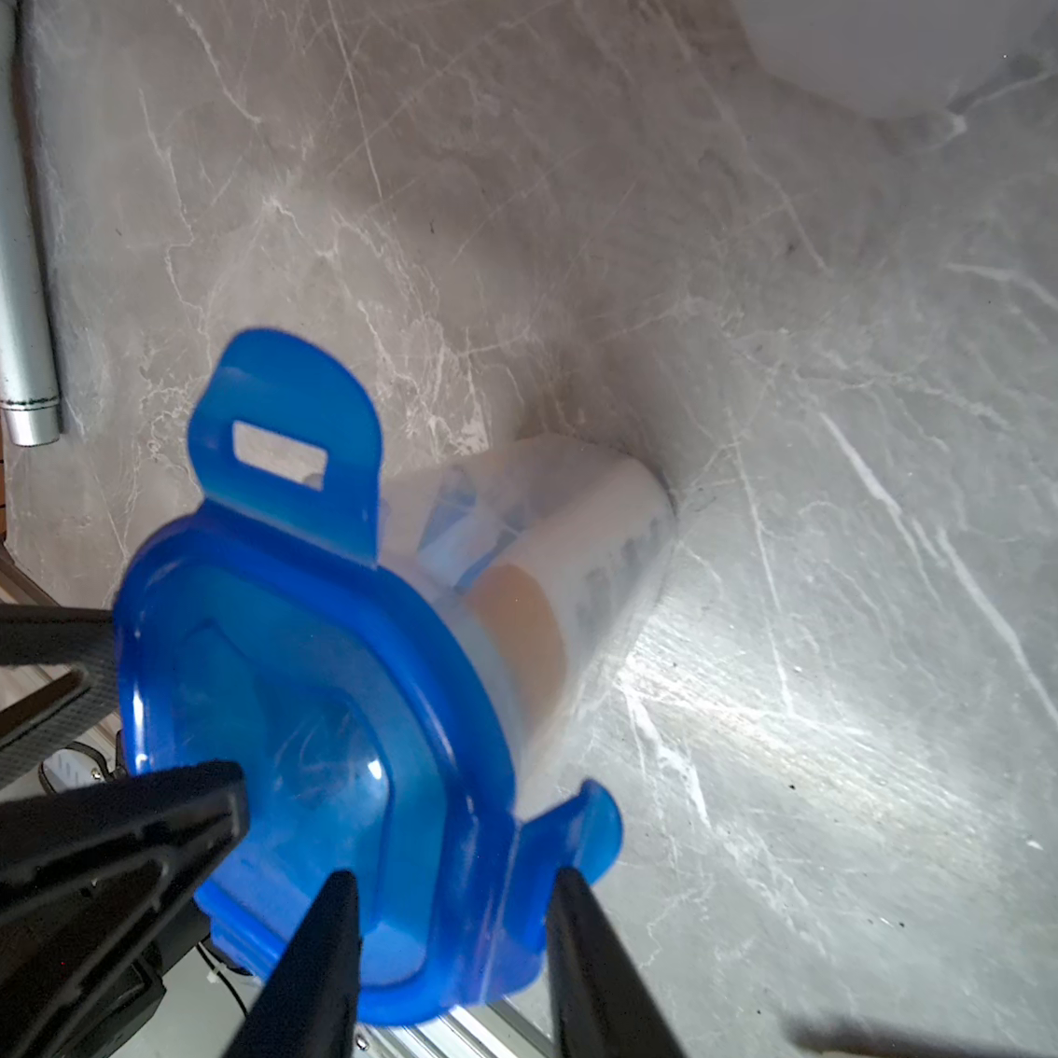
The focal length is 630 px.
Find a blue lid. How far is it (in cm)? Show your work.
Position in the image: (293, 666)
Opposite edges: (196, 511), (491, 997)
Span in the image = sqrt((491 - 196)^2 + (997 - 511)^2) = 569 px
True span ≈ 8.1 cm
Depth = focal length * true span / span in the image = 630 * 8.1 / 569 = 9.0 cm
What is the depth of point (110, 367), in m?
0.337
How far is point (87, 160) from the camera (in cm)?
30.6
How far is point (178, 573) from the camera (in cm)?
9.8
